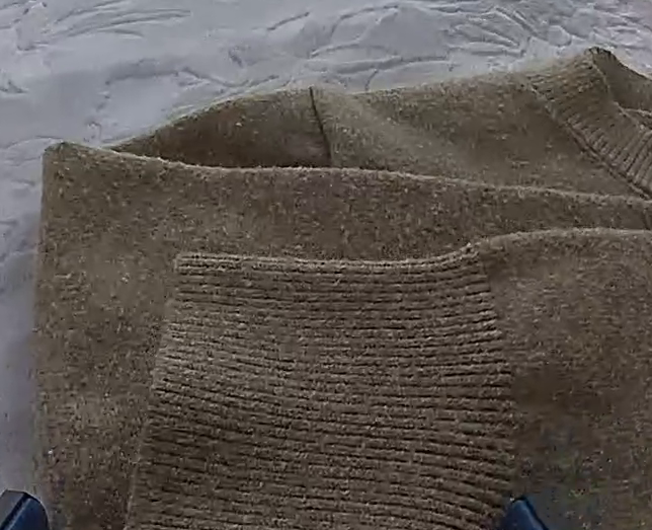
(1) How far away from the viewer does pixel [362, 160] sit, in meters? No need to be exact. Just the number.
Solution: 0.18
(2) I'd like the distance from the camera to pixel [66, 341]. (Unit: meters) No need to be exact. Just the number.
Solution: 0.14
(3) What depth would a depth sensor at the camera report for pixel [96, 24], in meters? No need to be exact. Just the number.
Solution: 0.25
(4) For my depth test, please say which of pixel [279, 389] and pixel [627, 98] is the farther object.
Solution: pixel [627, 98]
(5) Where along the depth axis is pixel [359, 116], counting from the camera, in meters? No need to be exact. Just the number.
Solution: 0.19
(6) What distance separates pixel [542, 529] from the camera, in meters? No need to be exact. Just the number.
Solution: 0.09
